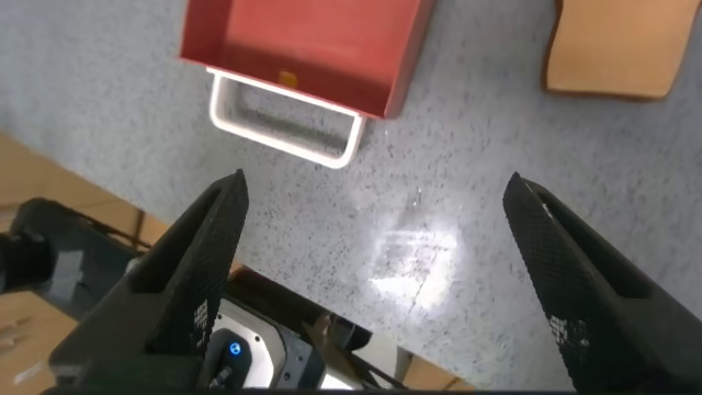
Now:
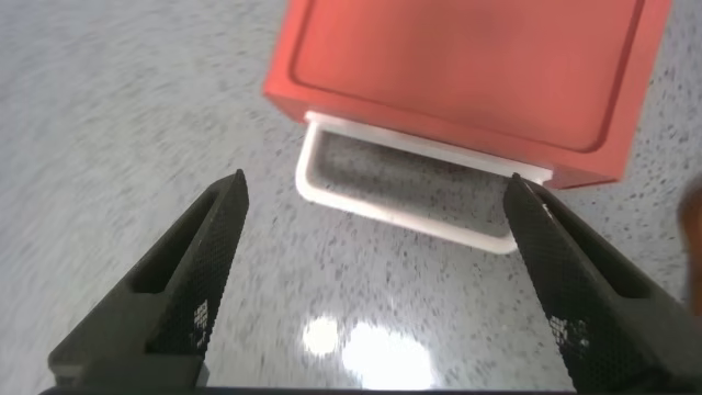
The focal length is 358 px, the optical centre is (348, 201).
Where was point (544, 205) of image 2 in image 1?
on the gripper
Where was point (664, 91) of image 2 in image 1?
out of view
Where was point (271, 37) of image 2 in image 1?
out of view
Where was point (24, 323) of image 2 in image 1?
[79, 94]
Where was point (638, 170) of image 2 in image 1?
out of view
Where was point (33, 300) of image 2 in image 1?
[82, 77]
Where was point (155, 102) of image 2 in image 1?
out of view
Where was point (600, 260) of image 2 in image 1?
on the gripper
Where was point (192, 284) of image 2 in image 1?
on the gripper
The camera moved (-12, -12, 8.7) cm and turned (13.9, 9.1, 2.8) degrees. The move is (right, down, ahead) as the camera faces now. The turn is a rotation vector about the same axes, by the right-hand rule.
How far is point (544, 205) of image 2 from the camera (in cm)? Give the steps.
Same point in image 1: it moves with the camera, so can't triangulate
Depth by eye ≈ 10.3 cm
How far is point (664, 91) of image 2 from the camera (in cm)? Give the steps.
Same point in image 1: out of view, so can't triangulate
Depth by eye ≈ 24.4 cm
